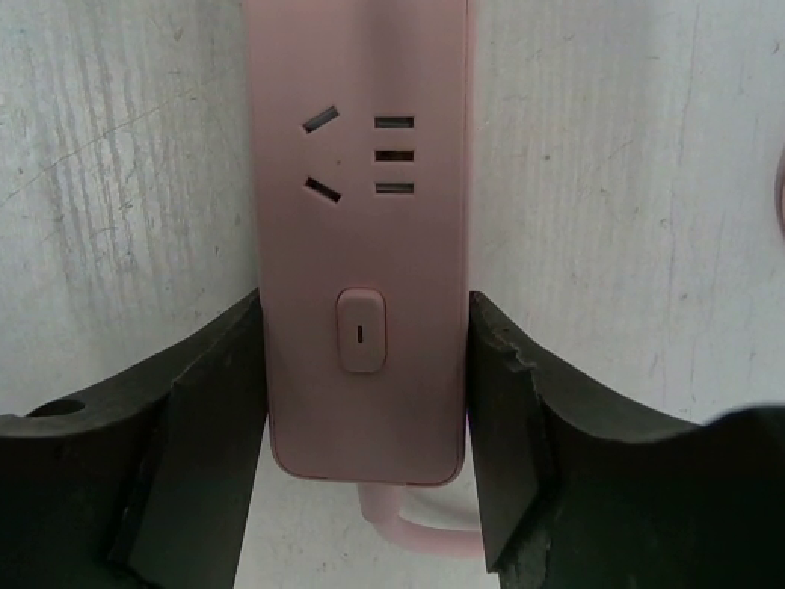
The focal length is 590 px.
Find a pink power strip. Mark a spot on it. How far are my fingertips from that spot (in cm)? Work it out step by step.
Where the fingertips would meet: pixel (369, 301), depth ≈ 14.9 cm
Pink power strip: pixel (357, 91), depth ≈ 11.0 cm
Ahead = object depth − fingertip depth = 11.0 − 14.9 = -3.9 cm
Right of the fingertips ≈ -0.1 cm
Down from the fingertips ≈ -4.3 cm
Straight-line distance = √(ahead² + right² + down²) = √((-3.9)² + (-0.1)² + (-4.3)²) = 5.8 cm
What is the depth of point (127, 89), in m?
0.136
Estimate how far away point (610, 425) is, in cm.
6.8
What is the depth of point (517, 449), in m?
0.079
